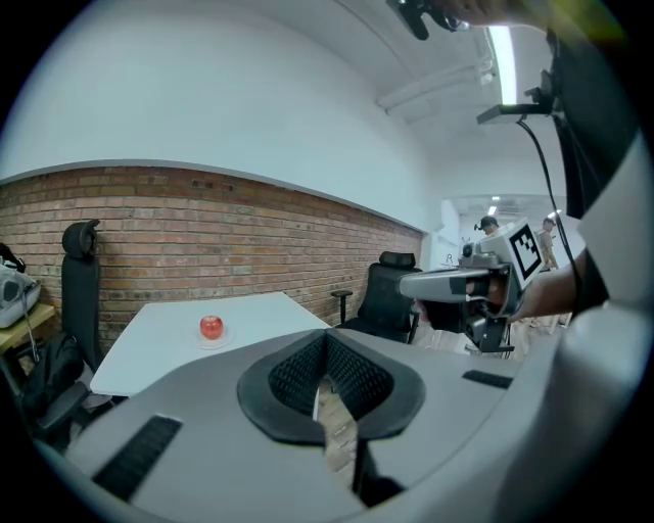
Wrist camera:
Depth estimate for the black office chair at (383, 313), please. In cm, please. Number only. 126.0
